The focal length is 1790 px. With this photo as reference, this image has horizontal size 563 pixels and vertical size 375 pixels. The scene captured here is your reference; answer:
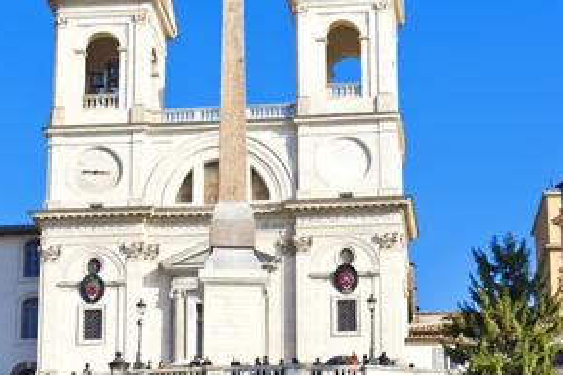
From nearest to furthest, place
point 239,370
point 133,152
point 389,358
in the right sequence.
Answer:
point 239,370 → point 389,358 → point 133,152

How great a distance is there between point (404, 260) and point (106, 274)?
40.7 feet

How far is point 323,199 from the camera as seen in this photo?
244ft

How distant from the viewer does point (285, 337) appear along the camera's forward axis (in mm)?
73273

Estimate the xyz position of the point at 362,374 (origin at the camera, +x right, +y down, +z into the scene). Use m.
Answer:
(2.47, 5.70, 54.61)

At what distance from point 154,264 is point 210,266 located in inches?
456

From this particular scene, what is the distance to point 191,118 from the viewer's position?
78075mm

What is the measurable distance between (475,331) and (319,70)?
86.4 ft

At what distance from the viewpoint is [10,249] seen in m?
79.2

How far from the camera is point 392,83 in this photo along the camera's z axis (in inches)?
3062

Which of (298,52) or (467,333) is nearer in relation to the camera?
(467,333)

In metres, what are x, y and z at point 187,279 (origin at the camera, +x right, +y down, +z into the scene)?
(-3.85, 3.78, 73.46)

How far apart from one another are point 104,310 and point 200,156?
8100 millimetres

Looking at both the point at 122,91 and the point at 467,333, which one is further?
the point at 122,91

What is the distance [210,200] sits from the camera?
76.6 meters

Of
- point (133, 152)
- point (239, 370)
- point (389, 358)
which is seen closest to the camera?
point (239, 370)

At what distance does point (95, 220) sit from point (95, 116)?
5546 mm

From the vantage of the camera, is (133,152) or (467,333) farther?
(133,152)

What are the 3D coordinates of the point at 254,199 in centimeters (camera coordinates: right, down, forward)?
(-114, 49, 7629)

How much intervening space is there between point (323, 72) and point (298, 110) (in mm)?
2235

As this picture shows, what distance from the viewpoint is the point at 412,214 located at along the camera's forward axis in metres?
76.5

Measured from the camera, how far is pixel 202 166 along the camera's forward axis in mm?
77146

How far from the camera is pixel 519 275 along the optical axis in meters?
54.8
